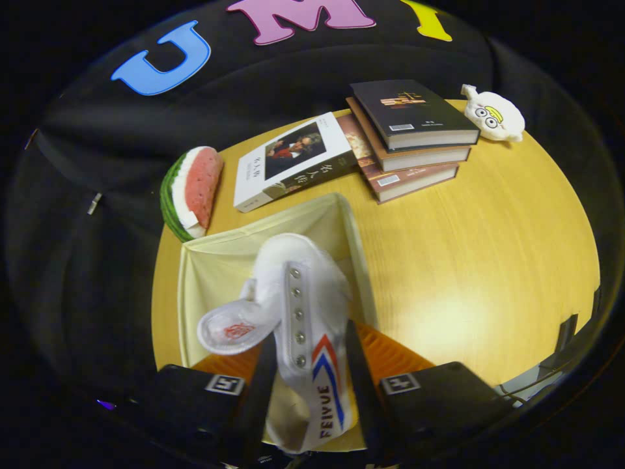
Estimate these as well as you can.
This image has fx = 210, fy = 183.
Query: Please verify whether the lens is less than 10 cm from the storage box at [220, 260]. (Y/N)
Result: N.
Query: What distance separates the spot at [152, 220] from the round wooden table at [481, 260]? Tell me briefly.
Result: Around 120.2 cm.
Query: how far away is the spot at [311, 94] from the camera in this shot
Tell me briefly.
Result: Estimated at 54.1 cm.
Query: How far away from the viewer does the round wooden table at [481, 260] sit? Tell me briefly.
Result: That's 26.0 cm.
